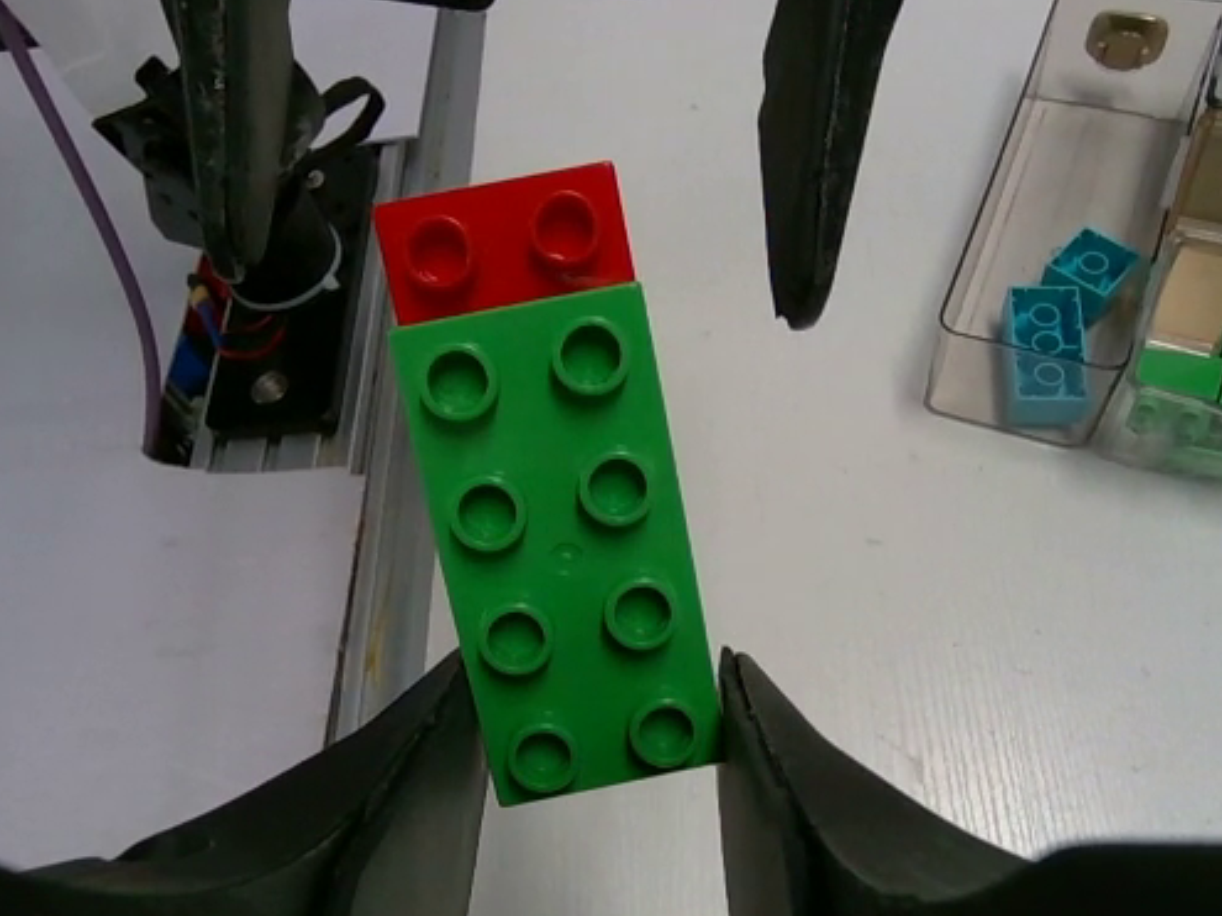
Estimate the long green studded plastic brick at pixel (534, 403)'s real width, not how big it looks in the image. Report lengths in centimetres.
3.1
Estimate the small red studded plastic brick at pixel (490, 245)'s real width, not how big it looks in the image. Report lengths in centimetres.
1.6
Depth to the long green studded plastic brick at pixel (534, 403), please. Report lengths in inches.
4.7
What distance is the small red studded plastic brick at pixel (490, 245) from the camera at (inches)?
4.8
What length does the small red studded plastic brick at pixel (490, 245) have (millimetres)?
31
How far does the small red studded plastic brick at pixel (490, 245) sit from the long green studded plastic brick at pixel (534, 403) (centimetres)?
2.2
